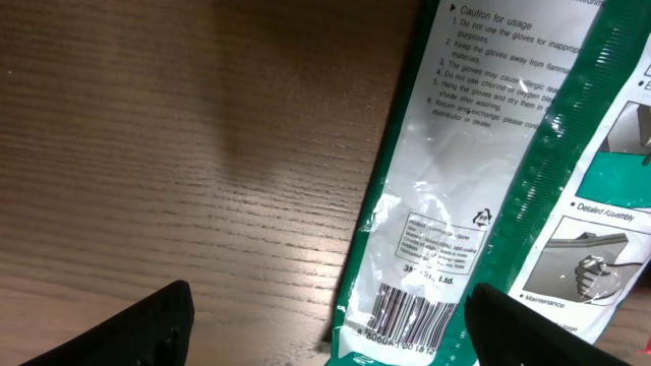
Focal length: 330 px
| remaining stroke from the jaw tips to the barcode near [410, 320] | 38 mm. |
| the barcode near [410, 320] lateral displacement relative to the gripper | Right: 39 mm. |
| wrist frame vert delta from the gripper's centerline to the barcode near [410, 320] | Down: 51 mm. |
